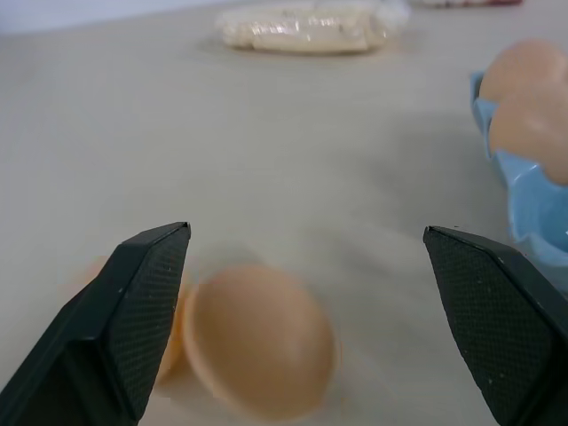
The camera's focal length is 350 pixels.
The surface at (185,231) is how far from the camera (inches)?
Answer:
3.9 inches
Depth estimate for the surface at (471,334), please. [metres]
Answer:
0.078 metres
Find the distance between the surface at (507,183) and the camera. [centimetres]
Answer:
13.5 centimetres
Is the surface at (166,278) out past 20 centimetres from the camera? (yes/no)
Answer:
No
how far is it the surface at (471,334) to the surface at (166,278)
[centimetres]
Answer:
7.2 centimetres
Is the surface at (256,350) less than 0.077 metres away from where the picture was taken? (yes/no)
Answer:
No
